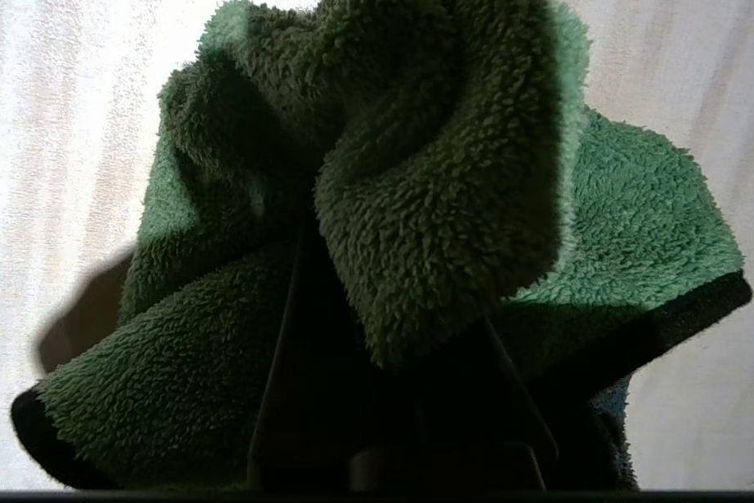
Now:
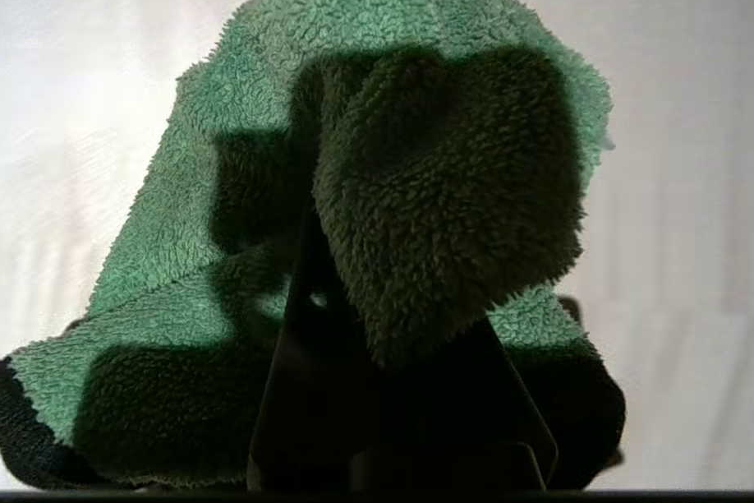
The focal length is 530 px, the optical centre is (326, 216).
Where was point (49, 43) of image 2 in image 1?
out of view
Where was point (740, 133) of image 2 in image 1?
out of view
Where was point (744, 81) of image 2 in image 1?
out of view
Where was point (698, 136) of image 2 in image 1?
out of view
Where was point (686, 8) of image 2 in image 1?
out of view
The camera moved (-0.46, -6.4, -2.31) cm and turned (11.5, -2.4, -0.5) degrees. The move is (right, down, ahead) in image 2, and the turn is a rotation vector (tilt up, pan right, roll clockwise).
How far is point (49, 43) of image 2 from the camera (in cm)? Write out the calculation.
Same point in image 1: out of view, so can't triangulate
Depth ≈ 17.5 cm
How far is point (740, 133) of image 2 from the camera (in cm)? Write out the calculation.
Same point in image 1: out of view, so can't triangulate
Depth ≈ 18.6 cm
